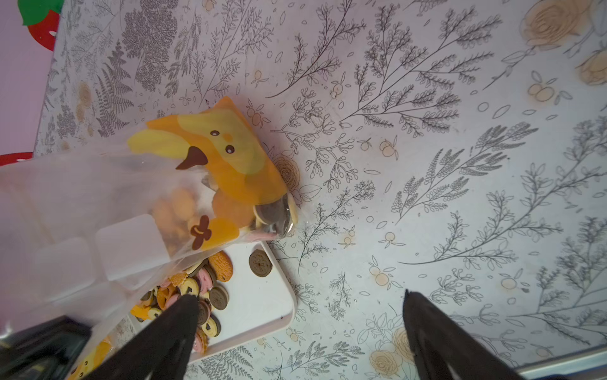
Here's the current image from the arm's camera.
does the spot at (464, 181) exceed 0.3 m in distance from the camera
Nope.

i need the depth for the spot at (193, 337)
0.09 m.

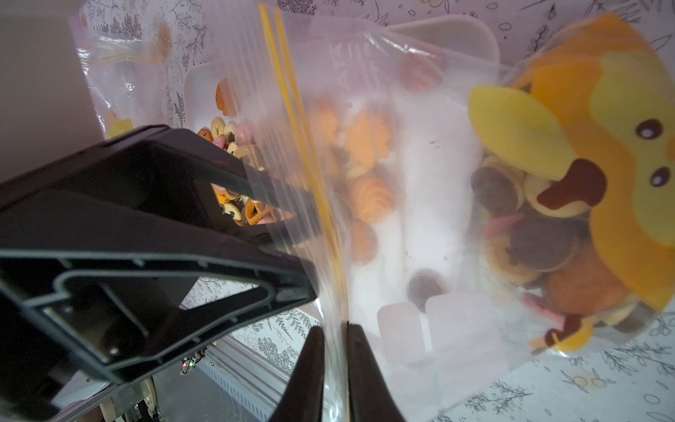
does the spot at (97, 378) exceed 0.2 m in distance from the camera
Nope.

i need the depth for the spot at (253, 390)
0.42 m.

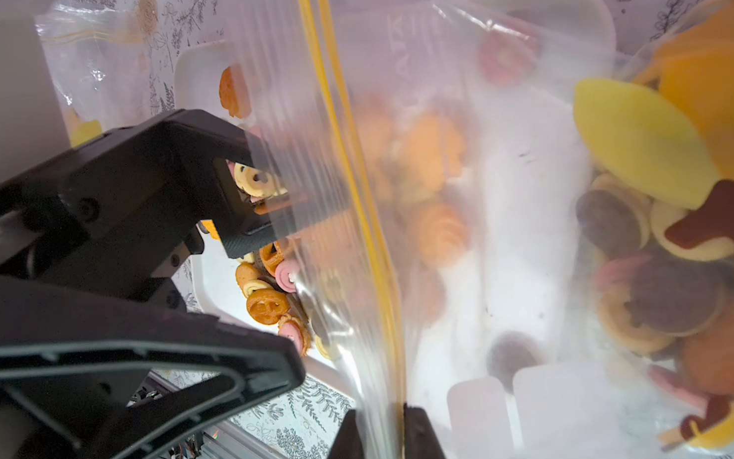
does the spot at (326, 369) exceed 0.1 m in distance from the camera
Yep.

i need the depth for the spot at (167, 169)
0.14 m.

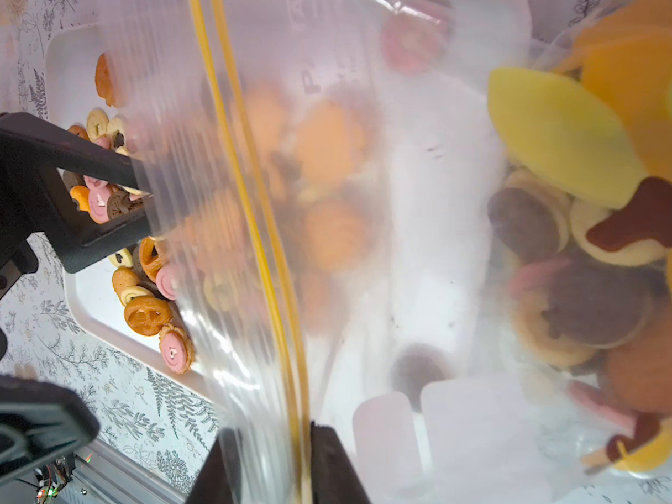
does the spot at (123, 302) exceed 0.5 m in distance from the camera
Nope.

i need the depth for the spot at (37, 198)
0.13 m.

